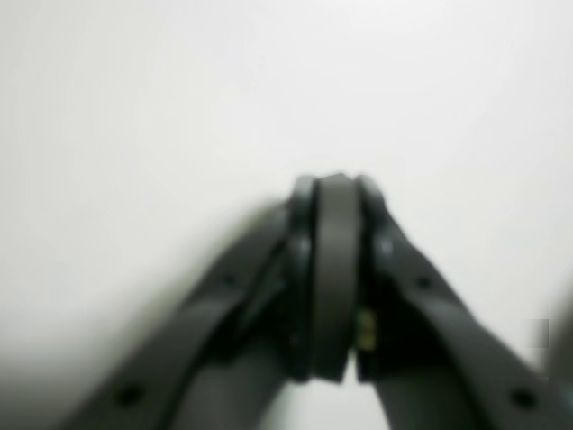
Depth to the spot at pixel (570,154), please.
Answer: about 130 millimeters
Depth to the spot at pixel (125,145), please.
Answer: about 119 millimeters
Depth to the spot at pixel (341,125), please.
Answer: about 122 millimeters
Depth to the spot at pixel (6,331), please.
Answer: about 127 millimeters
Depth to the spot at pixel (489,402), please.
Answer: about 60 millimeters
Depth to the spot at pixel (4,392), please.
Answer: about 131 millimeters
